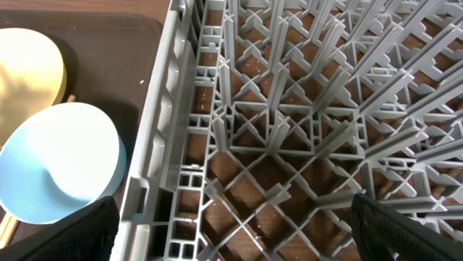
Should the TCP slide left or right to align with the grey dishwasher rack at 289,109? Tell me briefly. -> From the hand's current position, the grey dishwasher rack at 289,109 is to the right.
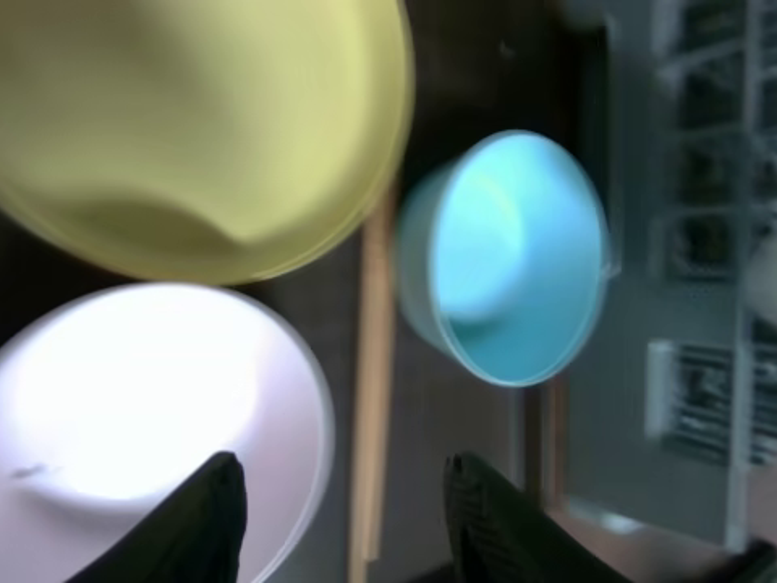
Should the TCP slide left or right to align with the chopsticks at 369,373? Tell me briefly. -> From the hand's current position, the chopsticks at 369,373 is to the right.
